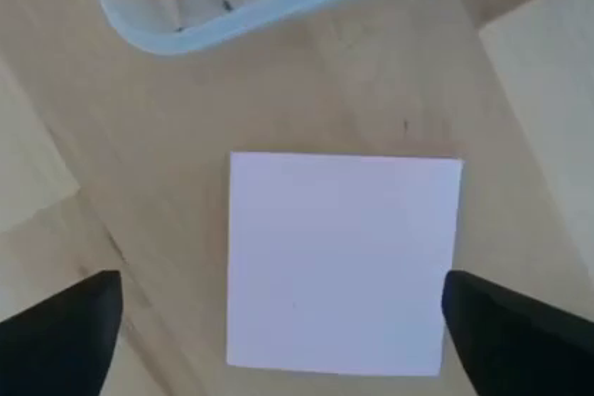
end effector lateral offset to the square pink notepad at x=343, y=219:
2.3 centimetres to the right.
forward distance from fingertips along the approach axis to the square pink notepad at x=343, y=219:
5.1 centimetres.
